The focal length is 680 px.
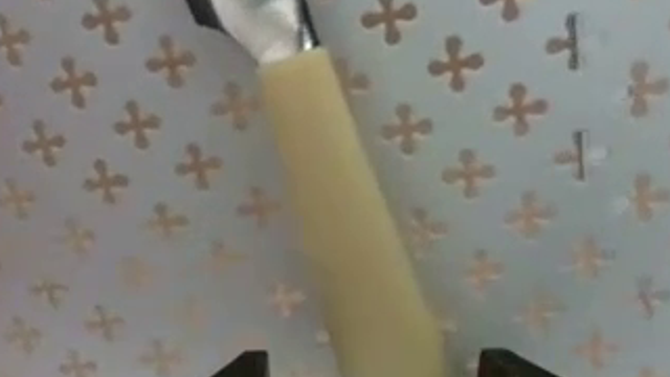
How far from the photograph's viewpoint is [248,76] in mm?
101

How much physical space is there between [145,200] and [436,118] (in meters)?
0.047

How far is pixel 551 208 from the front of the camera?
10.4cm

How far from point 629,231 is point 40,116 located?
3.62 inches

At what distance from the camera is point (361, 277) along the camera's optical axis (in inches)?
4.05

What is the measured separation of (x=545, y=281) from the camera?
10.7 centimetres

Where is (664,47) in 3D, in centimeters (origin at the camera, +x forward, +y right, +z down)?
(9.6, 4.5, -1.9)

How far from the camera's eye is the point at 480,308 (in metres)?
0.110

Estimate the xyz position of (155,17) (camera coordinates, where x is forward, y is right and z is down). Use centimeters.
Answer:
(9.9, -2.6, -2.4)

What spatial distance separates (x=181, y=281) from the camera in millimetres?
111

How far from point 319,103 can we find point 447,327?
4.3 cm

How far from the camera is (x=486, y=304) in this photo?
10.9 centimetres

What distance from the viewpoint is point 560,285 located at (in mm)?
107

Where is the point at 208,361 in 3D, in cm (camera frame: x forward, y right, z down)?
(11.6, -2.2, 3.0)

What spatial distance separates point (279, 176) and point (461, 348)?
4.2 cm

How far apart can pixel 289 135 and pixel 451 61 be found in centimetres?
2.5

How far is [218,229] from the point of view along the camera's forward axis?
0.108 meters

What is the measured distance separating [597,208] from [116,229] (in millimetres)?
76
